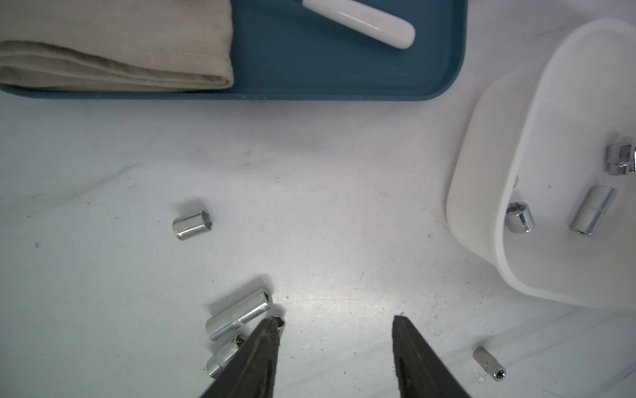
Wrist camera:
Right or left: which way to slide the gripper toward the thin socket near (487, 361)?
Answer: In this image, the thin socket near (487, 361) sits on the gripper's right.
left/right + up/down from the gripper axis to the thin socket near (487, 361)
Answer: In the end effector's frame, pointing the fingers straight at the thin socket near (487, 361) calls for a shift of 16.2 cm to the right and 15.0 cm down.
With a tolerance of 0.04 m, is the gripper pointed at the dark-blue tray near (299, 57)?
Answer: No
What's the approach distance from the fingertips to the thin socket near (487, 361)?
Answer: Measured along the approach axis, the fingertips are short of the thin socket near (487, 361) by 6.9 cm.
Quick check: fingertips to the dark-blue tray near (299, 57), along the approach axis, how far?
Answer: Along the tool axis, the dark-blue tray near (299, 57) sits beyond the tool tip by 11.9 cm.
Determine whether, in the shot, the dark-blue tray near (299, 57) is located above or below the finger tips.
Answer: The dark-blue tray near (299, 57) appears above the finger tips in the shot.
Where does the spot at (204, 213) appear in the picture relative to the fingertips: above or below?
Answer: The spot at (204, 213) appears above the fingertips in the picture.
